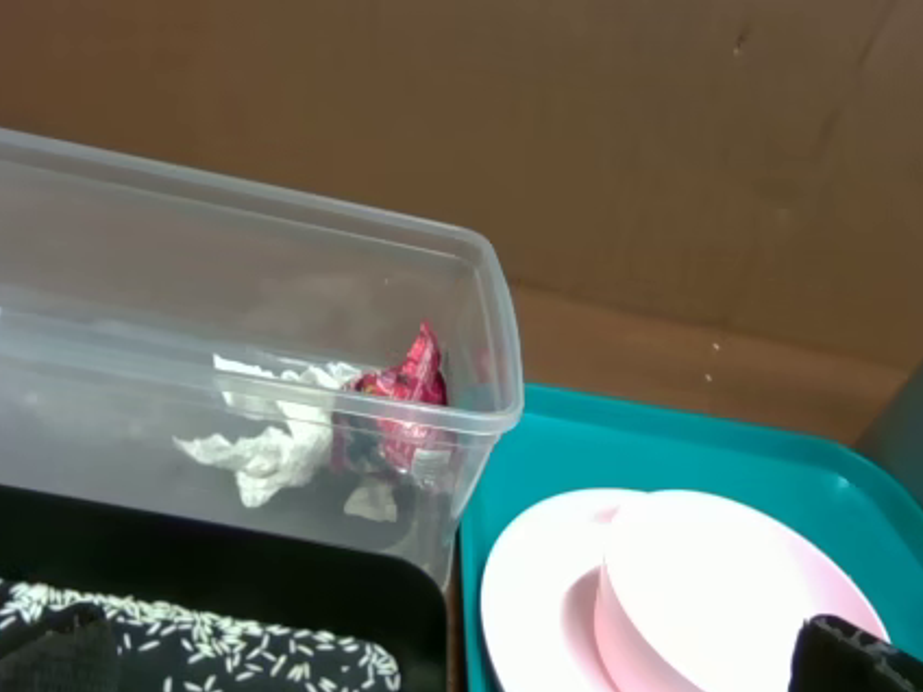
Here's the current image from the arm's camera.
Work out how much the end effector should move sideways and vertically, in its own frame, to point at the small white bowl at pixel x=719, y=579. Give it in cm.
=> 11.3 cm right, 13.3 cm down
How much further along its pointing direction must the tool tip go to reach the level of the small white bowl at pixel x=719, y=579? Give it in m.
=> 0.167 m
